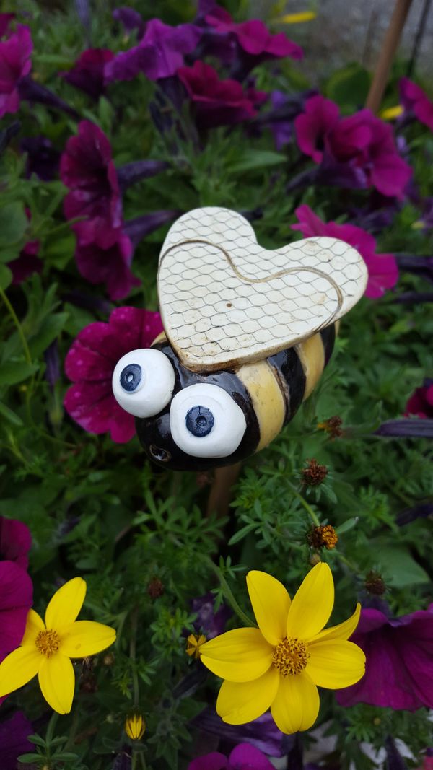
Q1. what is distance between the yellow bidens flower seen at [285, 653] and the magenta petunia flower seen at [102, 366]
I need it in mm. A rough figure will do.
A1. about 94 millimetres

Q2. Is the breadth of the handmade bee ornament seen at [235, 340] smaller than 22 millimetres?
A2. no

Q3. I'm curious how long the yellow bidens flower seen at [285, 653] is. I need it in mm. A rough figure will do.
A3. about 40 millimetres

